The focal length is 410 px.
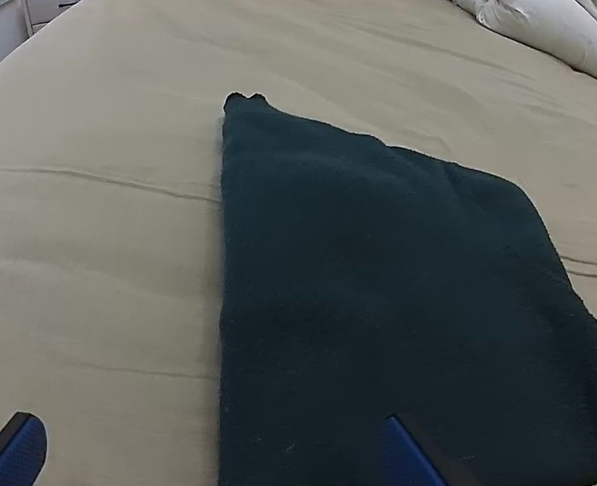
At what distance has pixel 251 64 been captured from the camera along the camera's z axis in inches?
18.14

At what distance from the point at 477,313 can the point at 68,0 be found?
188.4cm

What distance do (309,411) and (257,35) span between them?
558 millimetres

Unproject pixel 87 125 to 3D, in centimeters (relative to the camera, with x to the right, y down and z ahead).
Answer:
(-18.3, -11.1, 32.1)

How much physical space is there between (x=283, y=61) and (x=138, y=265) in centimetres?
37.0

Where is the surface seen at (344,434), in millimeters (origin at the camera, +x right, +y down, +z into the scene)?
(20, 71, 143)

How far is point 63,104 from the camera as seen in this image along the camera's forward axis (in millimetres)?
347

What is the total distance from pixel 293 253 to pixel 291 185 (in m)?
0.046

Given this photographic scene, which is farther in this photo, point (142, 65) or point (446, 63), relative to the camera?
point (446, 63)

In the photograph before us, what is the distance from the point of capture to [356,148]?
280 millimetres

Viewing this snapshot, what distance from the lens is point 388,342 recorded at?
173 mm

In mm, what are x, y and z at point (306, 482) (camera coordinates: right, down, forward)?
(6, 85, 129)

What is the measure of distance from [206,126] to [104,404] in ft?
0.820

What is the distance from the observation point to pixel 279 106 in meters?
0.387

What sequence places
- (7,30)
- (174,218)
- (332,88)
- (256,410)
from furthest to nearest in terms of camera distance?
(7,30), (332,88), (174,218), (256,410)

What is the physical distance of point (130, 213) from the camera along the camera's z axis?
0.821 feet

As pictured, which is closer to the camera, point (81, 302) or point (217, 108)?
point (81, 302)

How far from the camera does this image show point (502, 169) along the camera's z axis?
39.2 cm

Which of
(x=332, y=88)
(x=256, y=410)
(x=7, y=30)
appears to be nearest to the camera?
(x=256, y=410)

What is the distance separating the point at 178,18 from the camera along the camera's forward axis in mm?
592

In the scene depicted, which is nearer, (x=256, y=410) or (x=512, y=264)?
(x=256, y=410)

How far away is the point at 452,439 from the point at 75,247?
23.2 cm

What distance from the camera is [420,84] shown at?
0.512 metres
